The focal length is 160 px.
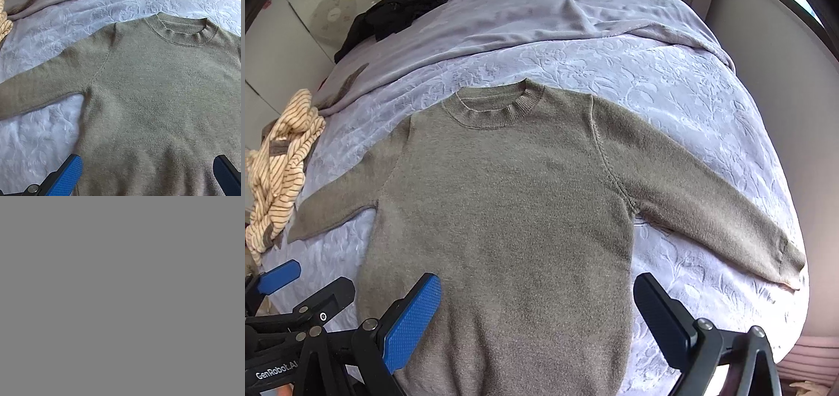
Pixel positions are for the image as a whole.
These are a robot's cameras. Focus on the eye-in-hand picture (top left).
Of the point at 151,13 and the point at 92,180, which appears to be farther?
the point at 151,13

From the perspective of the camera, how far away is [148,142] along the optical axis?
0.859 ft

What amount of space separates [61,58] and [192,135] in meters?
0.354

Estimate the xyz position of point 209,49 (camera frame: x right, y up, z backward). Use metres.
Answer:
(0.209, 0.122, -0.319)

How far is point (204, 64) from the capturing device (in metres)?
0.312

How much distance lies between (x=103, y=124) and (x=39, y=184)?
7.82 inches

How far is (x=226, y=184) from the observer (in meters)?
0.069

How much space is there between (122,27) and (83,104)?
0.676 feet

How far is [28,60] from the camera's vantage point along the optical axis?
15.89 inches

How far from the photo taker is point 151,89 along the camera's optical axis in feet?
0.997

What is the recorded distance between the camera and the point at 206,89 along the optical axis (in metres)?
0.289

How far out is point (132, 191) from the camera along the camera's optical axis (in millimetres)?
223

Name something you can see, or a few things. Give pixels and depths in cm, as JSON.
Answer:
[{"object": "lavender bedspread", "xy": [44, 144], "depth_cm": 29.9}]

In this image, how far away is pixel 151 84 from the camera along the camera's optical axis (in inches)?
12.11

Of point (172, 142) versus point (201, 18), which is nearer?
point (172, 142)

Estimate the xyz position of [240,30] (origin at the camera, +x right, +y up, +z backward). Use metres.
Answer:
(0.342, 0.214, -0.328)

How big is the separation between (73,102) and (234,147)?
1.121ft
